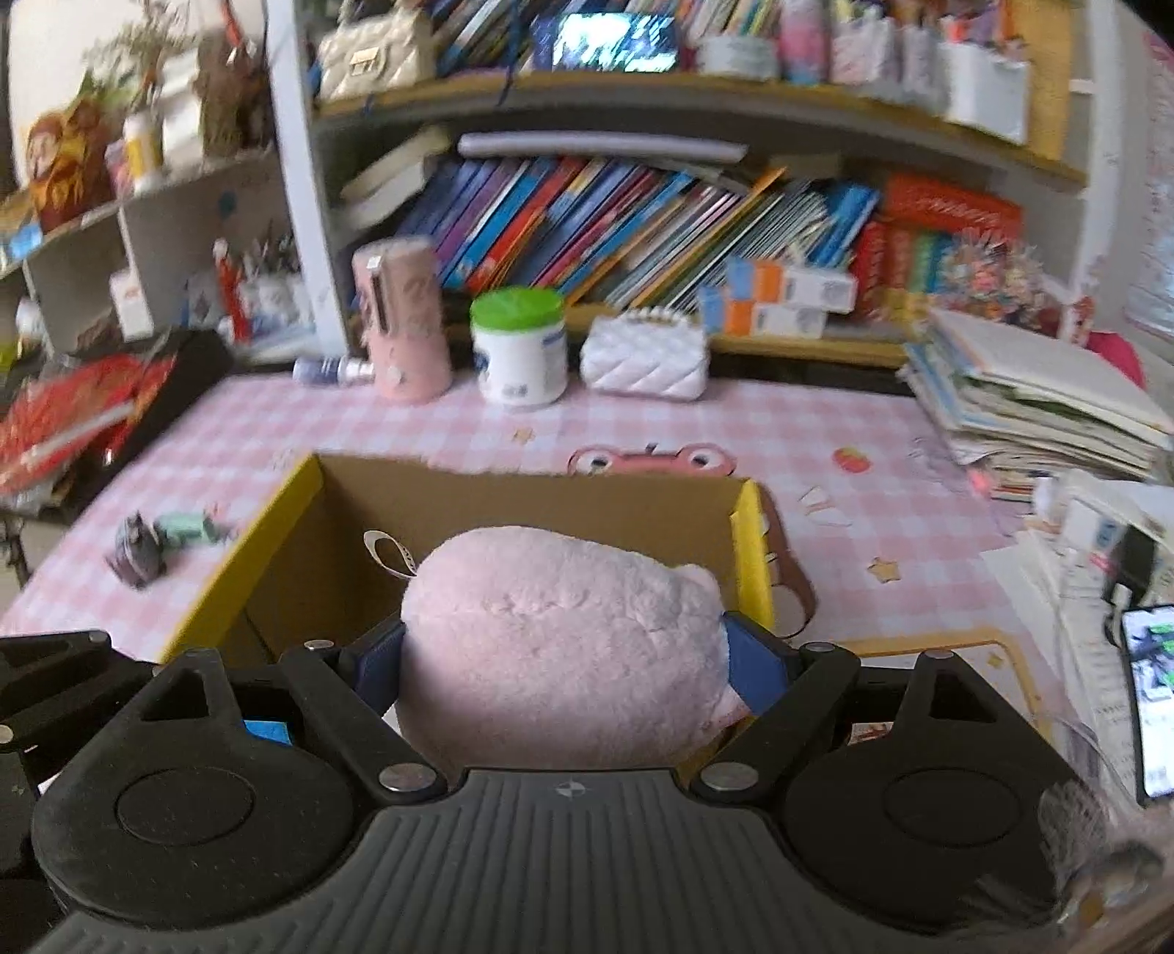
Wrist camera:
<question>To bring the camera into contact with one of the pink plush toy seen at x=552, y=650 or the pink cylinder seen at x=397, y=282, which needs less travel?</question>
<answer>The pink plush toy</answer>
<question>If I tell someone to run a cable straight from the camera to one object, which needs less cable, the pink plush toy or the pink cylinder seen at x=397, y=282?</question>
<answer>The pink plush toy</answer>
